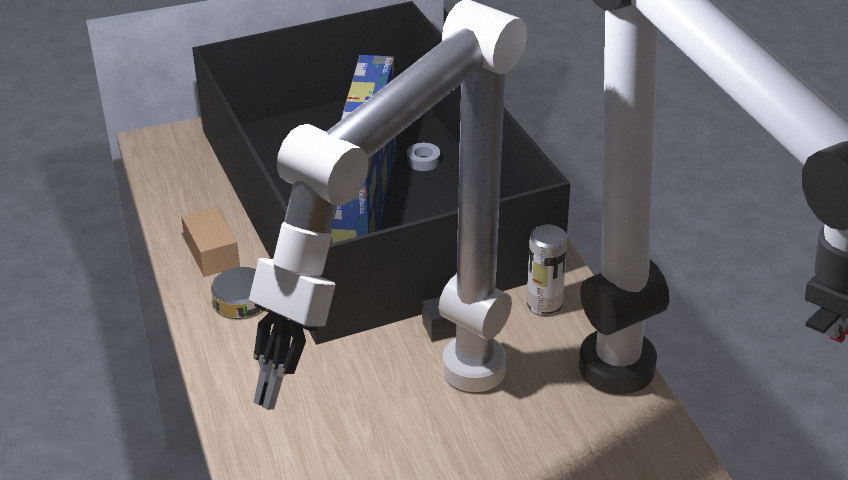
camera depth of the can at x=546, y=269 = 192 cm
the box at x=210, y=241 depth (from camera) = 205 cm
closest between pixel x=277, y=121 and pixel x=464, y=202 = pixel x=464, y=202
the block at x=436, y=322 z-depth = 191 cm
camera range to pixel x=440, y=102 = 236 cm
pixel x=636, y=359 observed depth = 185 cm
real distance the can at x=546, y=269 to the box at x=210, y=241 = 52 cm
pixel x=389, y=160–the block at x=436, y=322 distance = 40 cm
